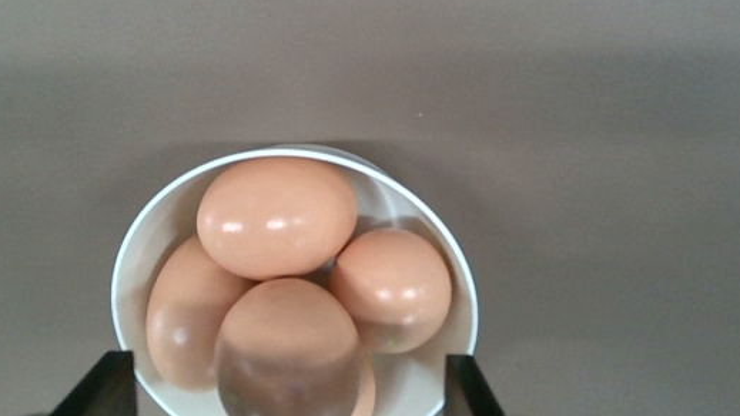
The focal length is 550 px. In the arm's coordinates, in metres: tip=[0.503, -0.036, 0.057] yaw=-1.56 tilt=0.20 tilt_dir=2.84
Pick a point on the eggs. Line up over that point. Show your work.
Eggs: pixel (287, 371)
Where the gripper would land: (294, 368)
Offset right in the picture: about 0.000 m
Offset up in the picture: about 0.008 m
Picture right, in the arm's axes = (cos(yaw), sin(yaw)) = (cos(-1.56), sin(-1.56)) = (0.011, -1.000)
Picture up, in the arm's axes = (-sin(yaw), cos(yaw)) = (1.000, 0.011)
Move = offset right * picture right + offset up * picture up = 0.000 * (0.011, -1.000) + 0.008 * (1.000, 0.011) = (0.008, 0.000) m
Target = tip + move = (0.503, -0.036) + (0.008, 0.000) = (0.511, -0.036) m
Distance to move = sqrt(0.008^2 + 0.000^2) = 0.008 m
Already lined up (within 0.02 m)? 0.008 < 0.02, so yes
